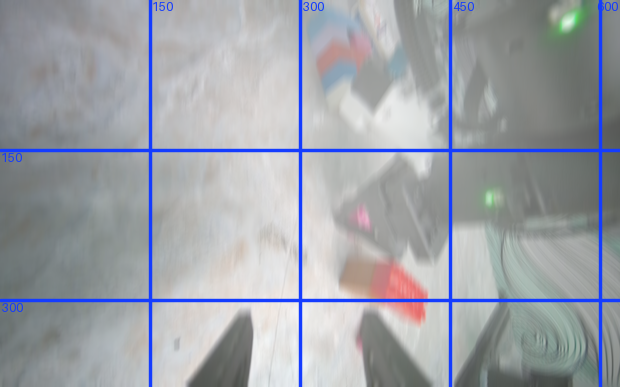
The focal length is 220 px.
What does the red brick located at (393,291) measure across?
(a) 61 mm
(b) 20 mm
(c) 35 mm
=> (c)
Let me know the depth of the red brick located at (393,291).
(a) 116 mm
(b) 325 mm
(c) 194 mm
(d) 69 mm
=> (c)
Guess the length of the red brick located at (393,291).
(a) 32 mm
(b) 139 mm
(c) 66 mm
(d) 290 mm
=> (c)
